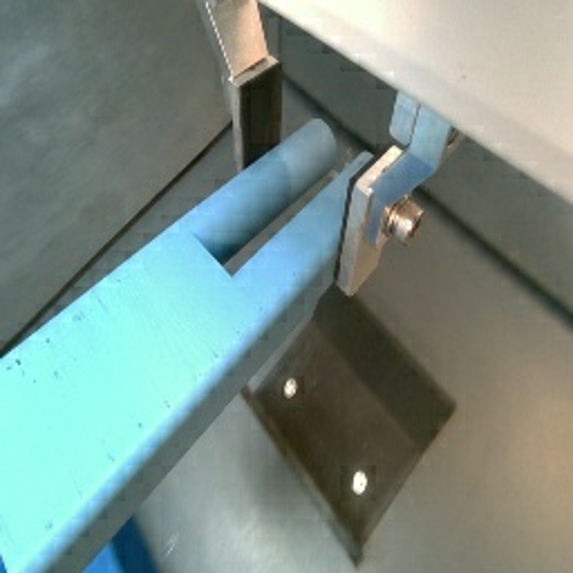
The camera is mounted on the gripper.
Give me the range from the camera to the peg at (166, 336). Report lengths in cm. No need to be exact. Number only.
11
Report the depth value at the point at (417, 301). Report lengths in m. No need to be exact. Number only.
0.31
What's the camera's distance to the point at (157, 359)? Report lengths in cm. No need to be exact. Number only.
10
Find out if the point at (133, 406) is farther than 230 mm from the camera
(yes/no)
no
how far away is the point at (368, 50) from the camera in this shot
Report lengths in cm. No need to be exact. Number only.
7
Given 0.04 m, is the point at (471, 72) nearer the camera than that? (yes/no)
no
